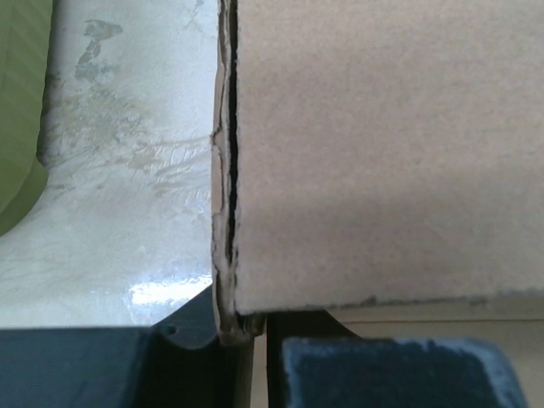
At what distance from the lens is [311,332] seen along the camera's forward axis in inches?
2.95

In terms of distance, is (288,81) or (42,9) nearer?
(288,81)

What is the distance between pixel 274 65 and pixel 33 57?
25.1 centimetres

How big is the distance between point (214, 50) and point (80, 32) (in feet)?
0.370

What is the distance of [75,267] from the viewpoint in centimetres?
24.0

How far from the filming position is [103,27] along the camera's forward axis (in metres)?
0.296

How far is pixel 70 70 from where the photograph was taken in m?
0.286

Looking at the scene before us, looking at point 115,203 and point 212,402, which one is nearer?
point 212,402

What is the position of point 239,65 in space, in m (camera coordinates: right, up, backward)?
(-0.006, 0.024, -0.064)

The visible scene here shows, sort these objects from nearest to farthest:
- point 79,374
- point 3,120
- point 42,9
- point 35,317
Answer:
point 79,374, point 3,120, point 35,317, point 42,9

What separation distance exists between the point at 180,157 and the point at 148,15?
12.9 cm

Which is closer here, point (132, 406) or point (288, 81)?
point (132, 406)

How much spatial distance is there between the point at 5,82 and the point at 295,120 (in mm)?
227

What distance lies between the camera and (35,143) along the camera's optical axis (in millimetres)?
238

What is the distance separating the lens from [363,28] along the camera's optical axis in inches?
2.46

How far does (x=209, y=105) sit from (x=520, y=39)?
226 millimetres

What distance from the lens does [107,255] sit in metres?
0.240

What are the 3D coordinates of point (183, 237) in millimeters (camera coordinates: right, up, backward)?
(-56, -21, -238)

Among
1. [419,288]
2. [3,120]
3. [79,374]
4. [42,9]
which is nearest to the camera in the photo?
[79,374]

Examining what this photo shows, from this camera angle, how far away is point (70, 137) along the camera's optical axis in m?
0.269

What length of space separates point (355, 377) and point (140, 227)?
23.1 cm

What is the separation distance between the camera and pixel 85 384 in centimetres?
3.1

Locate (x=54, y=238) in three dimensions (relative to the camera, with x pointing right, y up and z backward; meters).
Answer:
(-0.143, -0.023, -0.247)
